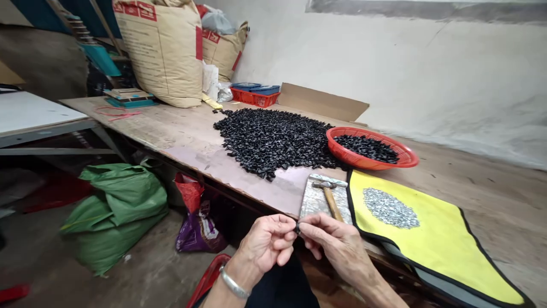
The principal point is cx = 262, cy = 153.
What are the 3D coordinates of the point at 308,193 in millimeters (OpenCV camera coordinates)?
(121, 140, 357)

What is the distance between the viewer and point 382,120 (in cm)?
86.5

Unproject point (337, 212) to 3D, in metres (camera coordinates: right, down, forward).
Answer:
(0.169, 0.177, 0.307)

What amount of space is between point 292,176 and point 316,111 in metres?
0.844

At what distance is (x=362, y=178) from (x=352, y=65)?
0.849 metres

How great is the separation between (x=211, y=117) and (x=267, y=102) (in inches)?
17.67

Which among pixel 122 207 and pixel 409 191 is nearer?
pixel 409 191

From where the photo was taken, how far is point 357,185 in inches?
16.26

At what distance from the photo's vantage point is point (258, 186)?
1.212ft

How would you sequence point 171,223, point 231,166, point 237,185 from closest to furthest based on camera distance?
point 237,185
point 231,166
point 171,223

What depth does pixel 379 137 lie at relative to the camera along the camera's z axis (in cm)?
58.9

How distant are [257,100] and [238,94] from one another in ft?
0.491

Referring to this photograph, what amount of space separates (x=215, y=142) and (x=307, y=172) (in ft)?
1.212

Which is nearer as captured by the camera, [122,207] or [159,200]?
[122,207]

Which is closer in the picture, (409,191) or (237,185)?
(237,185)

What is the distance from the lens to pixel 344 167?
0.485m

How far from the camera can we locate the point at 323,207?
323mm

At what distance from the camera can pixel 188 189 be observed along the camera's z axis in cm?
50.2

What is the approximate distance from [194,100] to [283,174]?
78.3 cm

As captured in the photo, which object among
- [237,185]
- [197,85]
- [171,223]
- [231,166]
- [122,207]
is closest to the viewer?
[237,185]

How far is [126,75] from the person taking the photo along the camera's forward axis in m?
1.144

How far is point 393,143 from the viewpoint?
1.822 feet

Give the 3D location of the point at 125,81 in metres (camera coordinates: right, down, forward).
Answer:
(-1.184, -0.809, 1.155)
